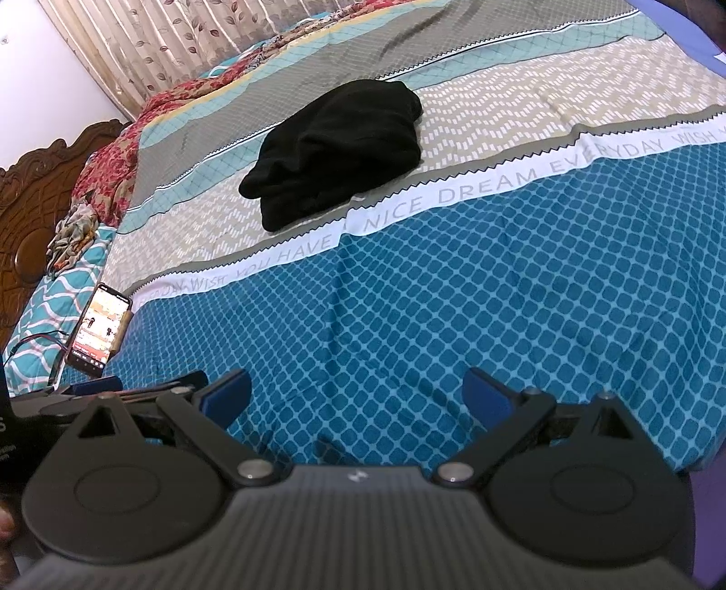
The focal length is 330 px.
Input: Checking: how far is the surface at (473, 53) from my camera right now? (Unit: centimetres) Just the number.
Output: 47.4
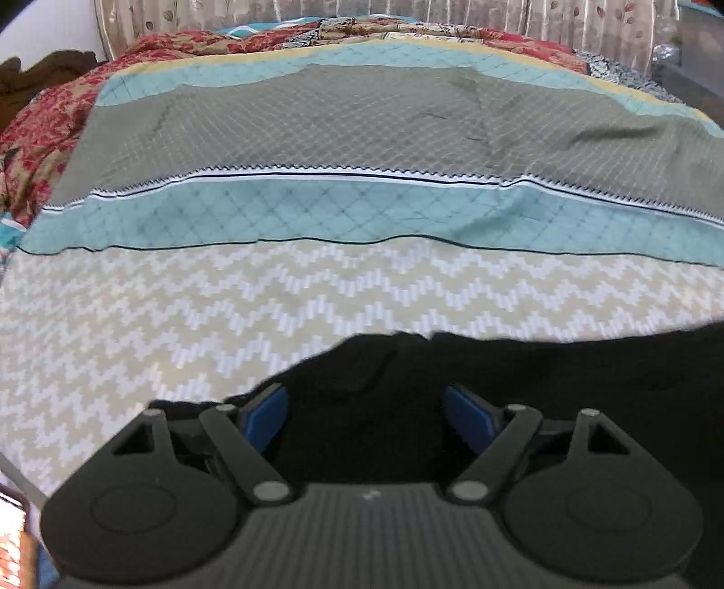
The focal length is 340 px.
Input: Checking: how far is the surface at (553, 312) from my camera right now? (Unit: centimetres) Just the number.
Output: 22.7
